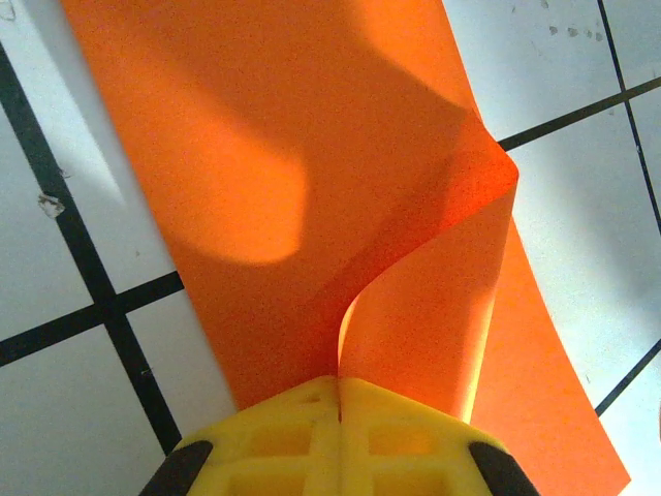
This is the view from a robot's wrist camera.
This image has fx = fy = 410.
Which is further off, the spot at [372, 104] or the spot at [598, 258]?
My answer is the spot at [598, 258].
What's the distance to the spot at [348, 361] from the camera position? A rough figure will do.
It's 9 cm away.
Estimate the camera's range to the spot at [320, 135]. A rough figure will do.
Looks like 10 cm.
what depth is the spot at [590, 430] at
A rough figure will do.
Approximately 14 cm.
